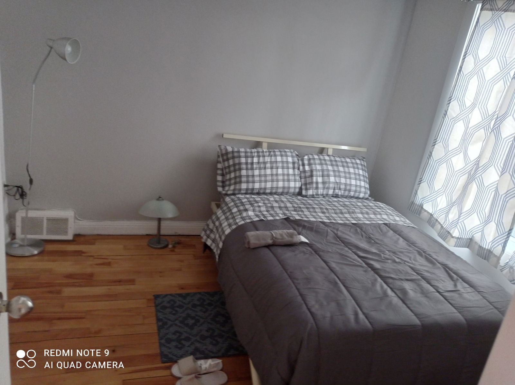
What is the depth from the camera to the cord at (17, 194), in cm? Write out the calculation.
Edges: (3, 185), (28, 202)
True size across the line of sight ≈ 20.8 cm
Size in pixels = sqrt((28 - 3)^2 + (202 - 185)^2) = 30 px
Focal length ≈ 420 px
Distance from the camera = focal length * true size / size in pixels = 420 * 20.8 / 30 = 291.2 cm
